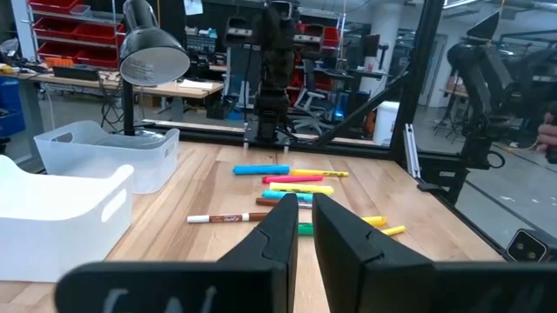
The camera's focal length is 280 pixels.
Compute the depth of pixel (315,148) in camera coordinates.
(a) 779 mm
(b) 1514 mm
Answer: (a)
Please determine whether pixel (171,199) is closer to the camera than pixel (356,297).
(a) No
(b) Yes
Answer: (a)
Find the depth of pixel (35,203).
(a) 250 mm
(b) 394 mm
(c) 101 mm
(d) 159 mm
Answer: (b)
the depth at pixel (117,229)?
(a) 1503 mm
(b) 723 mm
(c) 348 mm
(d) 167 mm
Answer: (c)
